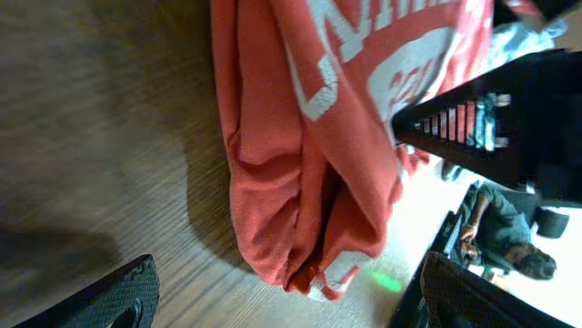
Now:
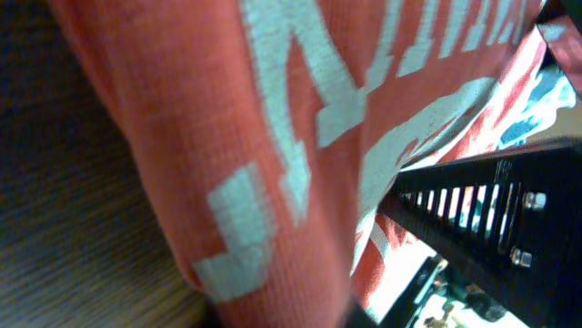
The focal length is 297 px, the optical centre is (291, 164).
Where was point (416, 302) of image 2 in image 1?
[445, 251]
